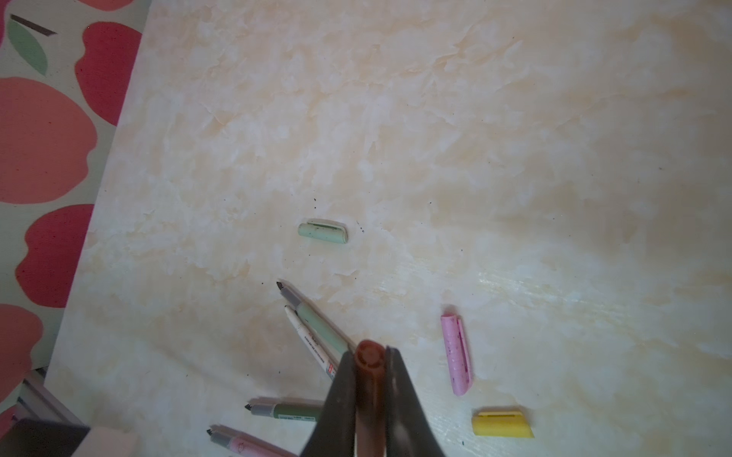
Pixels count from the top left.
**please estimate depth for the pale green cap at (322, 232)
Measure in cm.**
27.1

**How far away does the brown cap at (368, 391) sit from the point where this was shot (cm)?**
8.3

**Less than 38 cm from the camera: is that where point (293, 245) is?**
yes

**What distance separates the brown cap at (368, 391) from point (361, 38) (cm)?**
33.5

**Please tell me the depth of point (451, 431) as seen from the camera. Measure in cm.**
21.4

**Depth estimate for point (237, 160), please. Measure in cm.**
34.6

